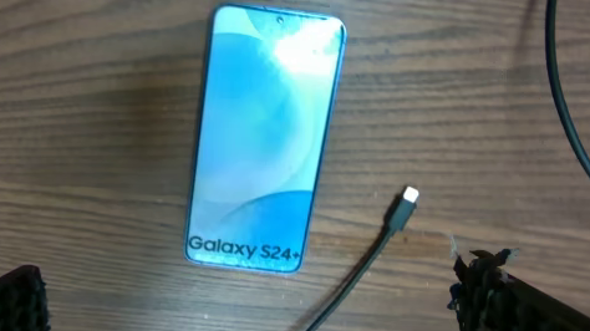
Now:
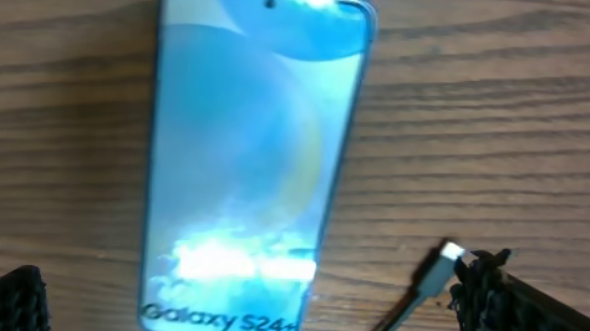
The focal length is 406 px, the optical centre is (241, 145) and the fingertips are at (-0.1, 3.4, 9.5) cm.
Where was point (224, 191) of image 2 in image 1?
[248, 151]
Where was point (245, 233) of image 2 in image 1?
[262, 183]
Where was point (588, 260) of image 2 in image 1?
[510, 204]
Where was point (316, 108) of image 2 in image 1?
[311, 90]
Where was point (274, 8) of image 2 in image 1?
[283, 23]
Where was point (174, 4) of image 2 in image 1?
[220, 20]
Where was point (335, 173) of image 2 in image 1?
[324, 137]
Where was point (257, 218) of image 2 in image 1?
[270, 172]
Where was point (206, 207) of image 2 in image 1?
[236, 164]
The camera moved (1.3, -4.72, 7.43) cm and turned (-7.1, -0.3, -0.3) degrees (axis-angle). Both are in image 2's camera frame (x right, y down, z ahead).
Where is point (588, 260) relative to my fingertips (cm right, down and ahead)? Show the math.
Same point in image 1: (510, 204)
Lens distortion: small
Without the rotation = (510, 204) rotated by (7.1, 0.3, 0.3) degrees = (510, 155)
Parallax in y = 155 - 260 = -105 px
Pixels from centre = 155 - 145 = 10 px
Depth = (focal length * move down - pixels from centre * move ahead) / parallax = (406 * (-4.72) - 10 * 7.43) / (-105) = (-1916.32 - 74.3) / (-105) = -1990.62 / (-105) = 19.0 cm
Right of the camera ≈ 16.5 cm
Down from the camera ≈ 5.5 cm
Offset = (right, down, depth) - fingertips = (16.5, 5.5, 19.0) - (-0.1, 3.4, 9.5) = (16.6, 2.1, 9.5) cm
Would the fingertips close on that exact spot? no
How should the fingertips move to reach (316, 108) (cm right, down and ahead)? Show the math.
Same point in image 1: (311, 90)
Lens distortion: small
Without the rotation = (311, 90) rotated by (7.1, 0.3, 0.3) degrees = (315, 38)
Parallax in y = 38 - 108 = -70 px
Pixels from centre = 38 - 145 = -107 px
Depth = (focal length * move down - pixels from centre * move ahead) / parallax = (406 * (-4.72) - (-107) * 7.43) / (-70) = (-1916.32 - (-795.01)) / (-70) = -1121.31 / (-70) = 16.0 cm
Right of the camera = (x - centre x) * depth / focal length = (316 - 241) * 16.0 / 406 = 3.0 cm
Down from the camera = (y - centre y) * depth / focal length = (108 - 145) * 16.0 / 406 = -1.5 cm
Offset = (right, down, depth) - fingertips = (3.0, -1.5, 16.0) - (-0.1, 3.4, 9.5) = (3.1, -4.9, 6.5) cm
Would the fingertips close on that exact spot? no
